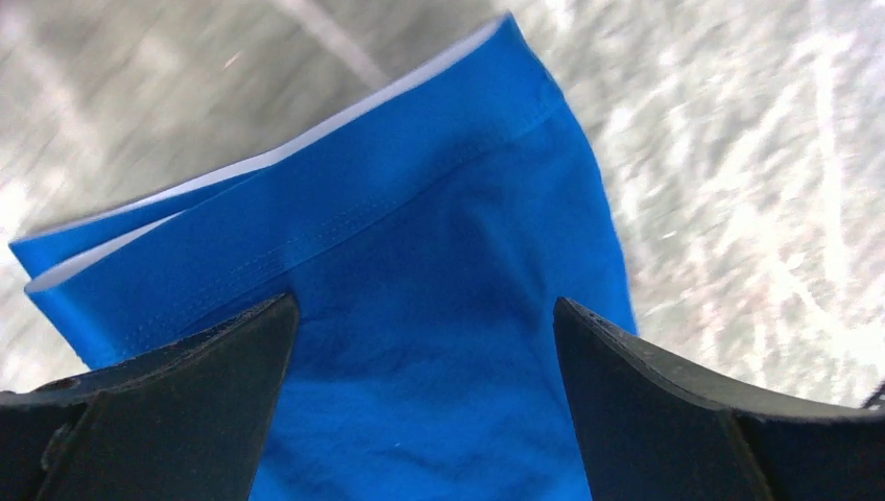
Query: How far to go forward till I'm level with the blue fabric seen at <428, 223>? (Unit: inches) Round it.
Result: ~1 in
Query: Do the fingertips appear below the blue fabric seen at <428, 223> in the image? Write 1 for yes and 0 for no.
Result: 1
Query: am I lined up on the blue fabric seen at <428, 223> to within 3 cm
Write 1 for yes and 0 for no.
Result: 1
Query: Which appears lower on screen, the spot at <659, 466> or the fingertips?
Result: the spot at <659, 466>
